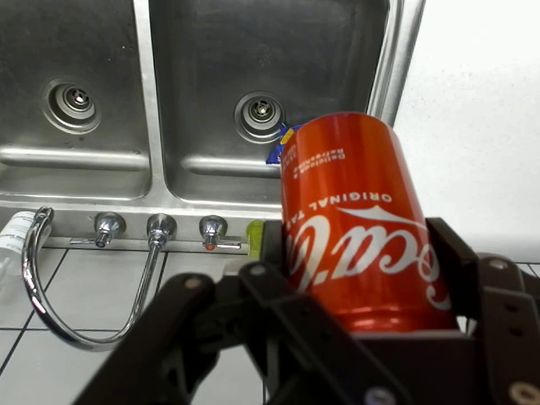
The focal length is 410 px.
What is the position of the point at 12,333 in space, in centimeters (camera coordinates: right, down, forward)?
(-42.9, 21.9, 69.6)

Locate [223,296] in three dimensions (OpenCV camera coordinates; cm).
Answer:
(-1.4, 2.7, 11.9)

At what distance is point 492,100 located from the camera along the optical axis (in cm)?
70.1

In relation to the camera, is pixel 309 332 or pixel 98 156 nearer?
pixel 309 332

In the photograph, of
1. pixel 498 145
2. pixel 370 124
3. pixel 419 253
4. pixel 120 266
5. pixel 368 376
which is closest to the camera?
pixel 368 376

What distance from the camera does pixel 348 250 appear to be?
0.133 meters

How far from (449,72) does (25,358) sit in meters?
0.826

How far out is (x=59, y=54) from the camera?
762 mm

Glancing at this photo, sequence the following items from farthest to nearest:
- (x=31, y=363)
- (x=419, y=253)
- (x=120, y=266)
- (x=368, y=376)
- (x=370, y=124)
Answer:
(x=120, y=266) → (x=31, y=363) → (x=370, y=124) → (x=419, y=253) → (x=368, y=376)

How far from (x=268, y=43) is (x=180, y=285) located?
71.4cm

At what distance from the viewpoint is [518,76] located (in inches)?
26.58

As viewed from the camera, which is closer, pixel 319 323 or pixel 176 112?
pixel 319 323

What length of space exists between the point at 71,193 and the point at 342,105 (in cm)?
56.0

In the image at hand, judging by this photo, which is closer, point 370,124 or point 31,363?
point 370,124

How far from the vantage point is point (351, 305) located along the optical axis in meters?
0.123

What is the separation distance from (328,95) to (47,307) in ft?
1.981

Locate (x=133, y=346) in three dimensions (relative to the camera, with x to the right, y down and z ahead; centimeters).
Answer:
(-3.1, 3.2, 9.3)

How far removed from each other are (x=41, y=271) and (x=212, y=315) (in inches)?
32.45

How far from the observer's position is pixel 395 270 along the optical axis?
12.7cm

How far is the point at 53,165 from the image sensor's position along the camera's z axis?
859 mm

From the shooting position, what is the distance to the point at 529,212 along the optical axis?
2.796 ft

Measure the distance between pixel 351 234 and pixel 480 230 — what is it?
860 millimetres

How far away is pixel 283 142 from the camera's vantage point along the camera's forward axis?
80.6 cm
